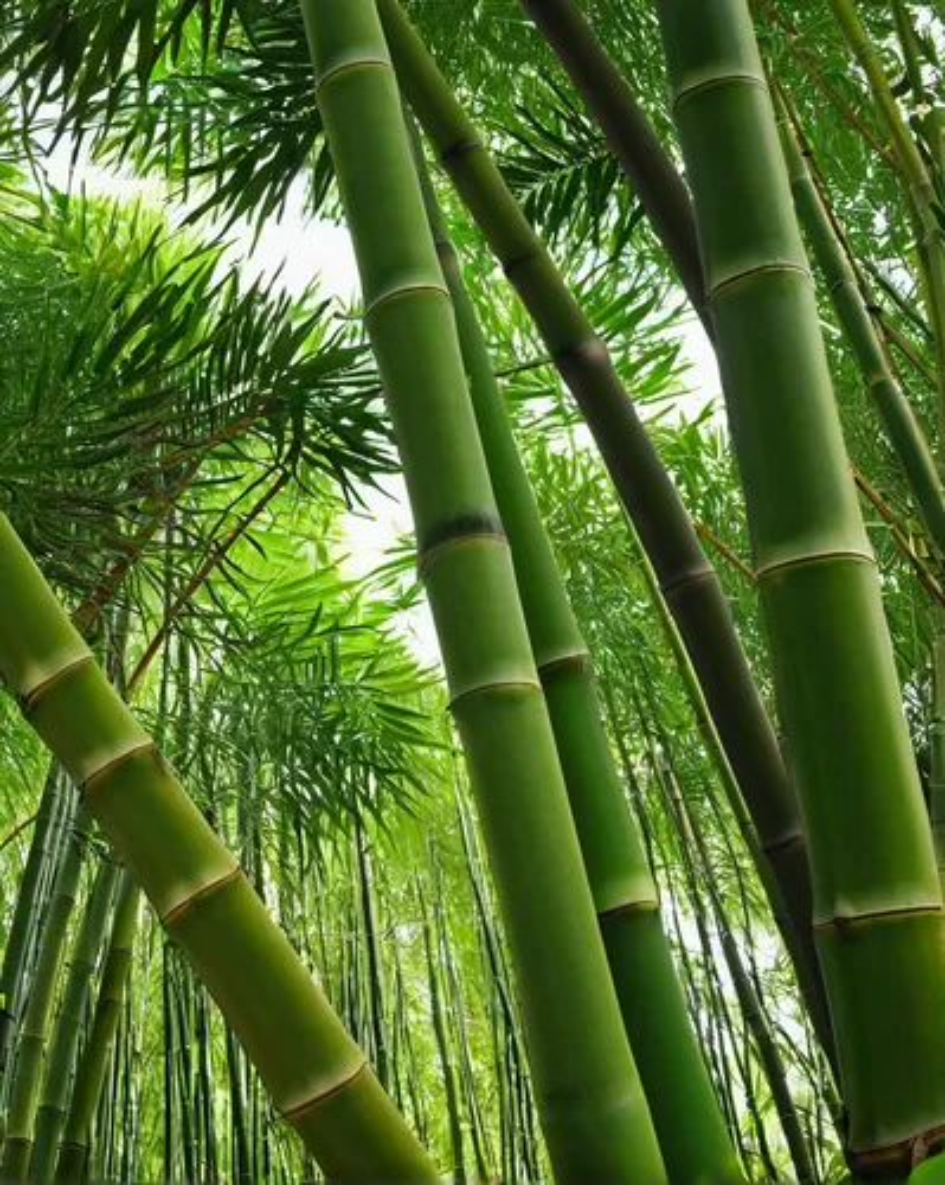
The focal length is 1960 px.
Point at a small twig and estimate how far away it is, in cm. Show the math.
Pixel: (202, 577)
Opposite edges: (126, 693), (283, 472)
Apparent size = √((283 - 126)² + (693 - 472)²) = 271 px
Real size ≈ 53.7 cm
Distance = focal length · real size / apparent size = 1960 · 53.7 / 271 = 388.4 cm
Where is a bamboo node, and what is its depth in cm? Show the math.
Pixel: (761, 271)
Opposite edges: (709, 292), (808, 268)
Apparent size = √((808 - 709)² + (292 - 268)²) = 102 px
Real size ≈ 10.2 cm
Distance = focal length · real size / apparent size = 1960 · 10.2 / 102 = 196.0 cm
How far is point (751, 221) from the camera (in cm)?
196.7
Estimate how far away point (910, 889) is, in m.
1.884
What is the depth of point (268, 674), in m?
4.236
